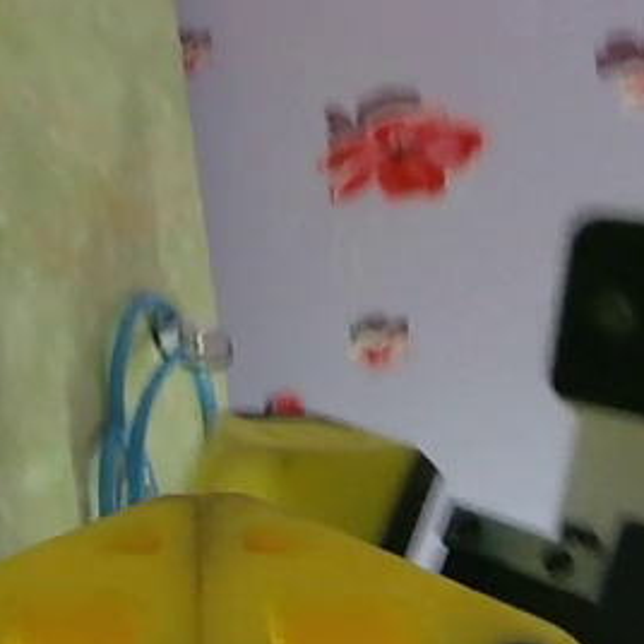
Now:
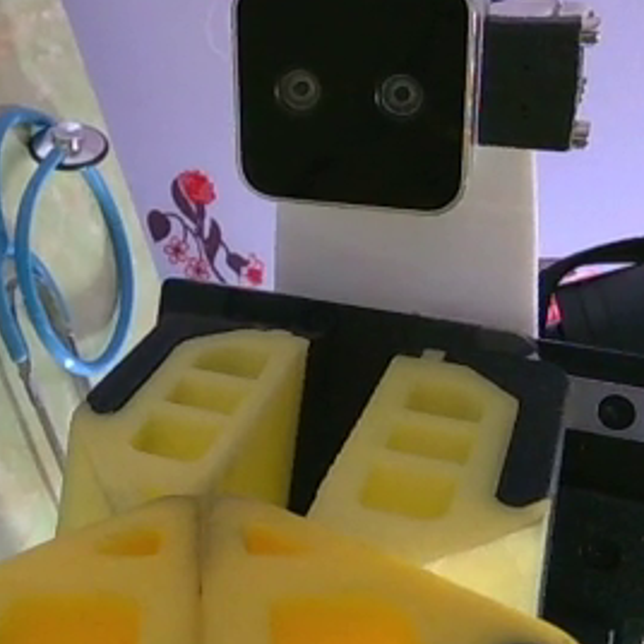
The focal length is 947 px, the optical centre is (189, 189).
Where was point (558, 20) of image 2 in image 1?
moved
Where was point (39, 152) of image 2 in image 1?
[164, 344]
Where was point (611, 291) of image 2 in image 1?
moved
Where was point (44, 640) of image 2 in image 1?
on the gripper
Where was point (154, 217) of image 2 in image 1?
hidden
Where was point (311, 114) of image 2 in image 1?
moved
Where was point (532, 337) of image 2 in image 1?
moved
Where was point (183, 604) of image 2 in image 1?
on the gripper
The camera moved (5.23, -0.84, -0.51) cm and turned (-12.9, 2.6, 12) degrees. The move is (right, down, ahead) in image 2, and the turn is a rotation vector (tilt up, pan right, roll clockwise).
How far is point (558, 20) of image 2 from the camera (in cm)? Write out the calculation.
Match in image 1: it moved, so can't triangulate
Depth by eye ≈ 14.9 cm
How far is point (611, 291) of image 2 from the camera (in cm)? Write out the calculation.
Match in image 1: it moved, so can't triangulate
Depth by eye ≈ 23.2 cm
